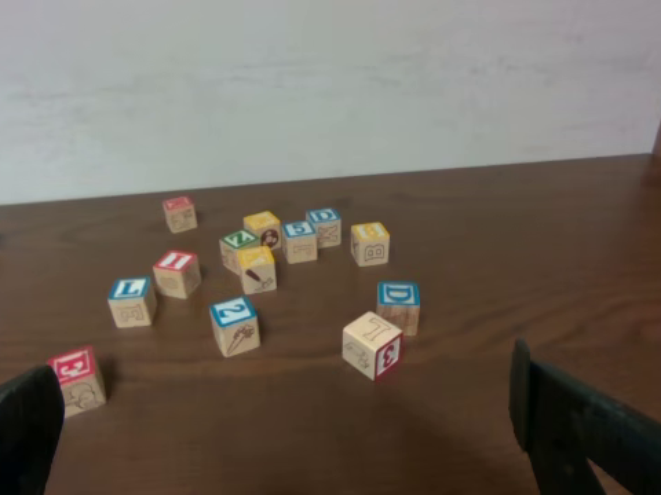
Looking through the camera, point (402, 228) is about 51.8 cm away.
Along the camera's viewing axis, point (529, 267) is 45.1 cm out.
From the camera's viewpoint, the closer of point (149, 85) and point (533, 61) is point (149, 85).
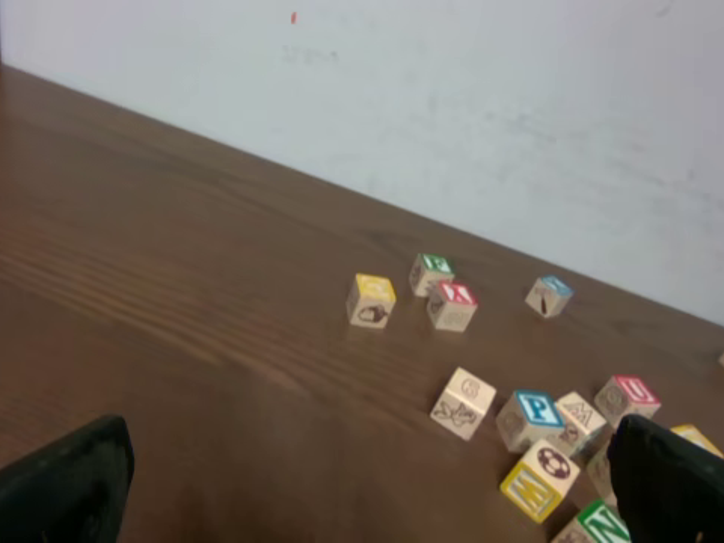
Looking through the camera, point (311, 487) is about 26.5 cm away.
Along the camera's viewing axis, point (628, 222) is 58.0 cm out.
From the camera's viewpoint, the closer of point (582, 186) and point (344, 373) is point (344, 373).
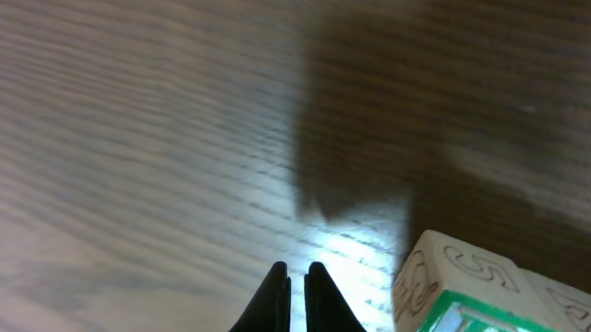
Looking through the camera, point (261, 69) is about 10.0 cm away.
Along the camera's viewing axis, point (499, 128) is 9.0 cm out.
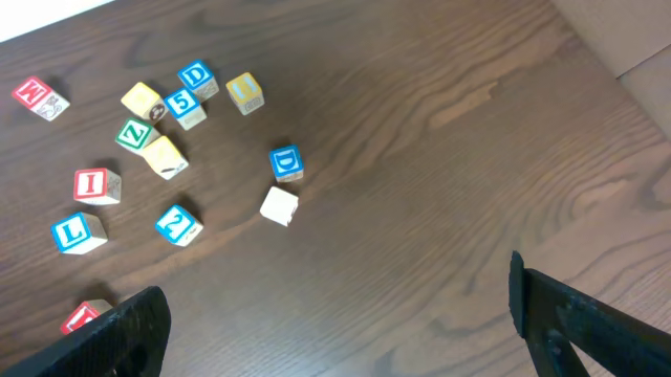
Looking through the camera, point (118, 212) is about 36.6 cm away.
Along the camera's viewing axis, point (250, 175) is 39.2 cm out.
